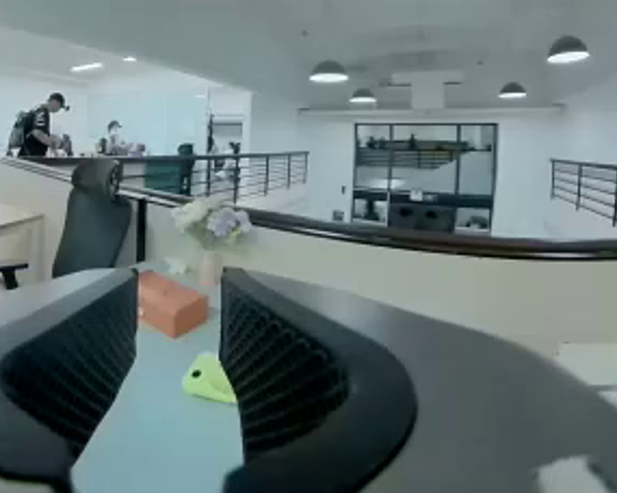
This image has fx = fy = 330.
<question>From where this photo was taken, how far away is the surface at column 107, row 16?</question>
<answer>204 cm</answer>
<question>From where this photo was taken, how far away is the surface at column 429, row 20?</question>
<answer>446 cm</answer>
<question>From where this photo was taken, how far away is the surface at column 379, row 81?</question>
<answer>606 cm</answer>
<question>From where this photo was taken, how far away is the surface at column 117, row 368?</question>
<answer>9 cm</answer>
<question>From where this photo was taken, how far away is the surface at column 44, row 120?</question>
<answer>239 cm</answer>
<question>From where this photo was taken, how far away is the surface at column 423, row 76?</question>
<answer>580 cm</answer>
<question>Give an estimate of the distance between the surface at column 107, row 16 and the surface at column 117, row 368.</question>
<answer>329 cm</answer>
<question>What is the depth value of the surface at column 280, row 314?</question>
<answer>9 cm</answer>
